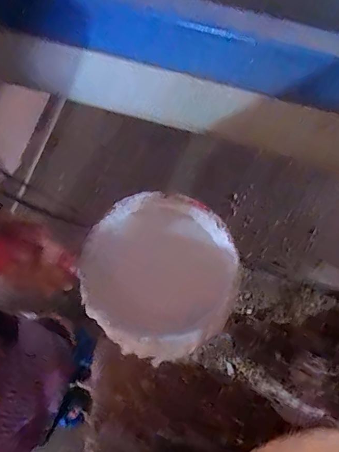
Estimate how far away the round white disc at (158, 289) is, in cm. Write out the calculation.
Edges: (158, 190), (158, 365)
Real size: about 21.0 cm
Apparent size = 365 - 190 = 175 px
Focal length: about 400 px
Depth = focal length * real size / apparent size = 400 * 21.0 / 175 = 48.0 cm
